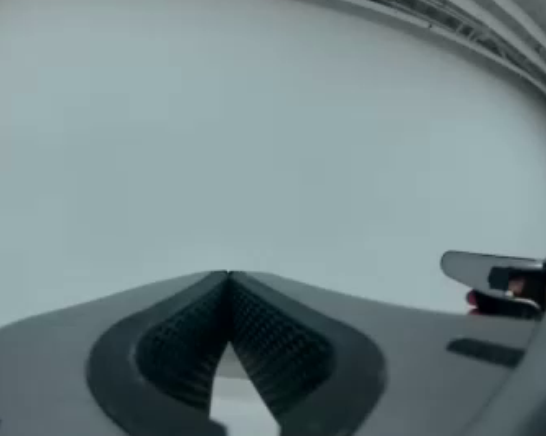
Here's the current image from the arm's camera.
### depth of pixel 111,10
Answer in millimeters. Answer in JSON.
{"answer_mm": 614}

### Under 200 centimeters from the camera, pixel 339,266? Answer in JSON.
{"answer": true}

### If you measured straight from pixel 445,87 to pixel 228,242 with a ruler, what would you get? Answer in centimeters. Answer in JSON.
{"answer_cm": 136.1}

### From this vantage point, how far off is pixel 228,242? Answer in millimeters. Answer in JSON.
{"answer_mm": 694}

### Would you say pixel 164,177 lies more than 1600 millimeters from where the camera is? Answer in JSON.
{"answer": false}

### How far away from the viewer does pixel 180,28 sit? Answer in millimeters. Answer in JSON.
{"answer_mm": 702}

